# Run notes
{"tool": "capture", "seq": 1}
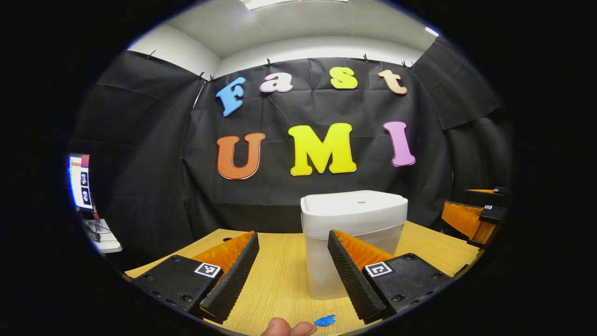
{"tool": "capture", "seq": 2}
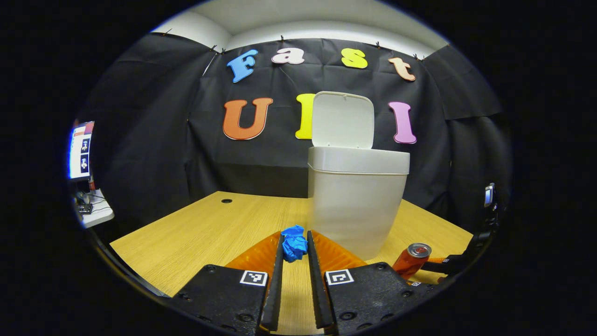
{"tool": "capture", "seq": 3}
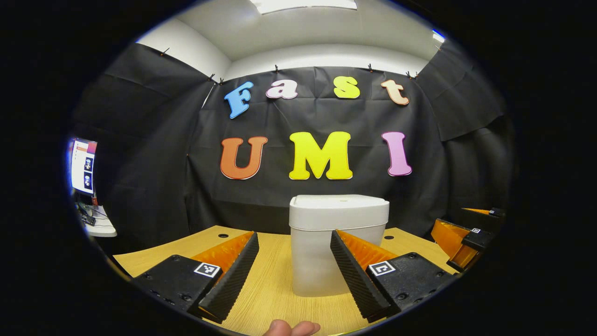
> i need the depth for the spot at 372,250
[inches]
3.7 inches
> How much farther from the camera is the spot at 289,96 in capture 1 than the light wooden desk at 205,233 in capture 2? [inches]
17.2 inches
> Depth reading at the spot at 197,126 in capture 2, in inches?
28.9 inches
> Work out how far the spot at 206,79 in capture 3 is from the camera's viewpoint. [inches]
32.5 inches
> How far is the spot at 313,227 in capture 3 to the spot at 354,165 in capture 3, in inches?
24.3 inches
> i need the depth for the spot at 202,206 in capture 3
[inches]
31.1 inches
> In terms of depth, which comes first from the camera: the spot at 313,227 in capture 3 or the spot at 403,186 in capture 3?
the spot at 313,227 in capture 3
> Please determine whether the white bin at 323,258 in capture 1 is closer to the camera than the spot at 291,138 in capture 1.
yes
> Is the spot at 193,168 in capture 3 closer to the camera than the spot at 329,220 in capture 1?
no
